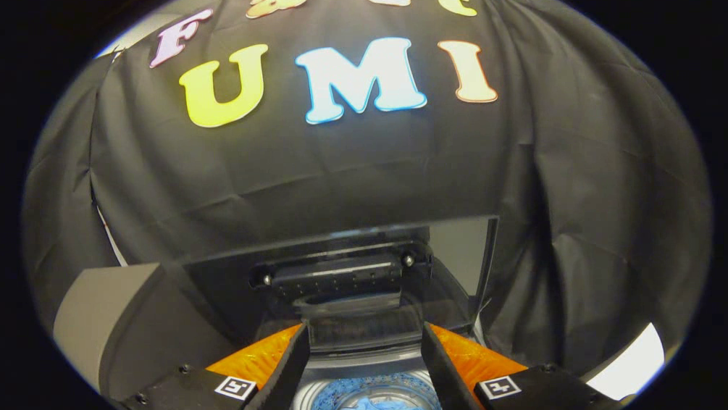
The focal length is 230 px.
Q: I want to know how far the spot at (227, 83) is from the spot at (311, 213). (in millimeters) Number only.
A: 588
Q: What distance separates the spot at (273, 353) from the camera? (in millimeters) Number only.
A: 91
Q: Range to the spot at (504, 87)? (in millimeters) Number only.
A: 601
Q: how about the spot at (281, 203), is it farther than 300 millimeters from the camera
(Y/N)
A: Y
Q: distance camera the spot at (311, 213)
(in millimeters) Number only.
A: 711
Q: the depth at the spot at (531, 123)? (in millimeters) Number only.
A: 602
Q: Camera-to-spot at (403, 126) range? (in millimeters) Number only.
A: 646
